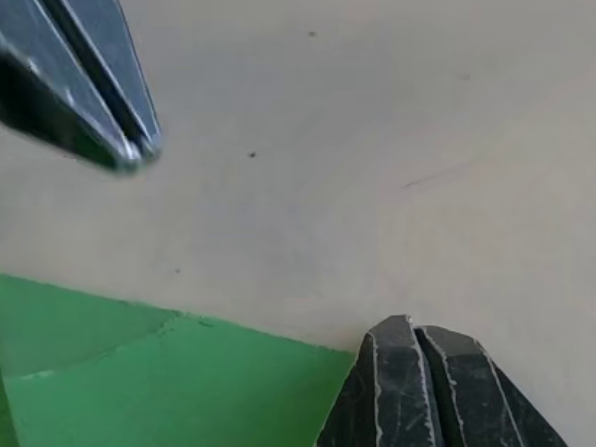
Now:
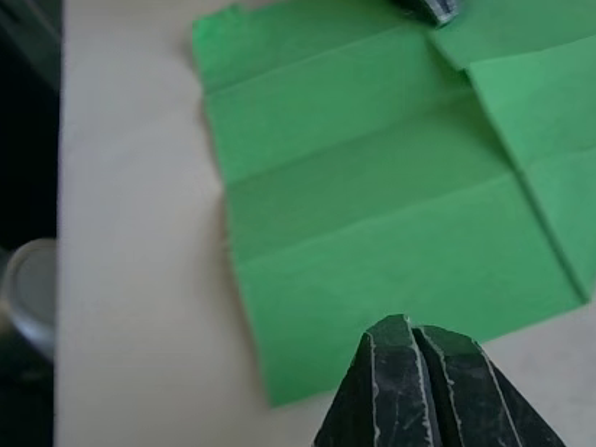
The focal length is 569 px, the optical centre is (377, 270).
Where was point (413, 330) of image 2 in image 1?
on the gripper
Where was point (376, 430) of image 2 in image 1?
on the gripper
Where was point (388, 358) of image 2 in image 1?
on the gripper
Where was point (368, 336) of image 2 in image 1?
on the gripper
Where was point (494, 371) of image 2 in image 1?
on the gripper
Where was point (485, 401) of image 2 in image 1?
on the gripper
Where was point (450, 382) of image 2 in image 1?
on the gripper
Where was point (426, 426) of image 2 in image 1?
on the gripper
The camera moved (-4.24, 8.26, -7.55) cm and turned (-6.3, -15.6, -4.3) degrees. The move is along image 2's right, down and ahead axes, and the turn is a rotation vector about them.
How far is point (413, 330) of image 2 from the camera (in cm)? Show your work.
Match in image 1: it moves with the camera, so can't triangulate
Depth ≈ 8.5 cm
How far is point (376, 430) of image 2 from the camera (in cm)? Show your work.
Match in image 1: it moves with the camera, so can't triangulate
Depth ≈ 6.2 cm
